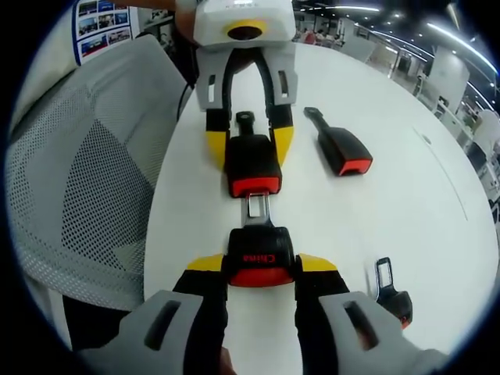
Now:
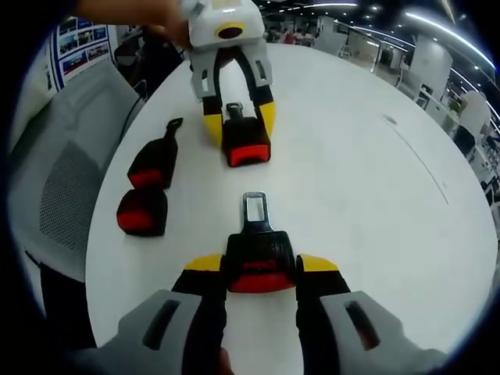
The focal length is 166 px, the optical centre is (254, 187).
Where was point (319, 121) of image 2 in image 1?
[381, 137]
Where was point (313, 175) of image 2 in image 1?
[389, 189]
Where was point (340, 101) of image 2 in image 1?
[388, 118]
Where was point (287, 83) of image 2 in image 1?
[343, 92]
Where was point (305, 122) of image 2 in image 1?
[371, 136]
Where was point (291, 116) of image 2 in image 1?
[359, 129]
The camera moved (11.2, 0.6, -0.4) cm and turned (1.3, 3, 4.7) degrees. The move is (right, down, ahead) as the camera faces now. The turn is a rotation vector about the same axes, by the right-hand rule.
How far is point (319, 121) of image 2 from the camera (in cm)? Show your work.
Same point in image 1: (381, 137)
Lens distortion: too large to triangulate
Depth by eye ≈ 26.8 cm
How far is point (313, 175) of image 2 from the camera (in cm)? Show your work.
Same point in image 1: (389, 189)
Lens distortion: too large to triangulate
Depth by eye ≈ 19.4 cm
